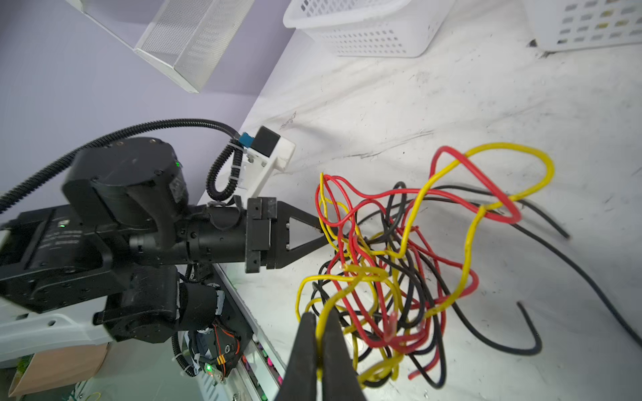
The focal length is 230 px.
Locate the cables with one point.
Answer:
(400, 260)

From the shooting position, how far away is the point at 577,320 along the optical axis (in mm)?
160

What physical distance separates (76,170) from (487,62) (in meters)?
0.40

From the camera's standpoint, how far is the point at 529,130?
0.711 ft

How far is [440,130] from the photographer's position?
267 mm

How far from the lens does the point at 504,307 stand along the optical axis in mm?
183

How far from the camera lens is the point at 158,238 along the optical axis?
7.35 inches

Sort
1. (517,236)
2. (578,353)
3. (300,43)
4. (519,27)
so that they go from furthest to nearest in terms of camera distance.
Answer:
(300,43)
(519,27)
(517,236)
(578,353)

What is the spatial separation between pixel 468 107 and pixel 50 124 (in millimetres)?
656

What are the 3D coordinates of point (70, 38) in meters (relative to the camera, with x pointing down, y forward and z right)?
(-0.244, 0.378, -0.415)

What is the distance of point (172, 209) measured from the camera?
7.27 inches

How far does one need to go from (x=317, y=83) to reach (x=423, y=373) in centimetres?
44.3

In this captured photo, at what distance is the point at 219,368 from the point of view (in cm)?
31.6

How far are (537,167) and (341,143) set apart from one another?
226 millimetres

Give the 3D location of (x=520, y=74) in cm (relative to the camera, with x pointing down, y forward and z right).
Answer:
(-11.9, 23.9, 21.6)

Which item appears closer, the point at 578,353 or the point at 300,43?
the point at 578,353

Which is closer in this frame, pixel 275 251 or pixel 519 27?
pixel 275 251

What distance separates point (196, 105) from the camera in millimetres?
532
